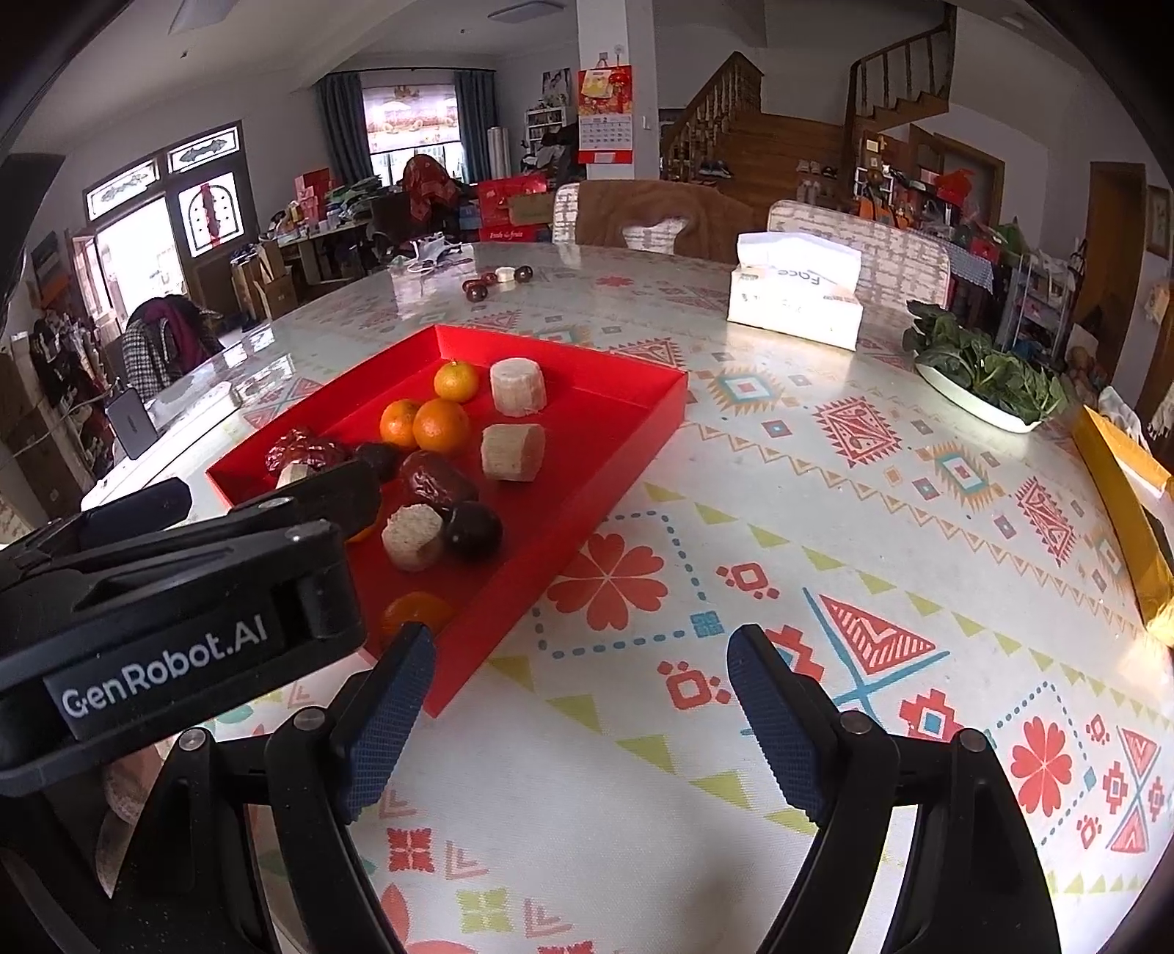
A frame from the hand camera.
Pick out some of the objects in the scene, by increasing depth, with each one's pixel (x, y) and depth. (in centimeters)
1. small orange fruit: [423, 607], 15.9 cm
2. dark brown round fruit: [472, 530], 19.9 cm
3. beige cylindrical piece: [412, 539], 20.0 cm
4. dried red date: [427, 475], 22.0 cm
5. beige cylindrical piece: [510, 452], 22.9 cm
6. small orange fruit: [440, 425], 24.9 cm
7. small orange fruit: [397, 420], 25.9 cm
8. beige cylindrical piece: [518, 384], 28.5 cm
9. red tray: [606, 417], 29.5 cm
10. small orange fruit: [457, 381], 30.3 cm
11. white tissue pack: [802, 285], 37.4 cm
12. chair: [899, 266], 65.0 cm
13. chair: [660, 238], 86.2 cm
14. red cardboard box: [494, 196], 235.6 cm

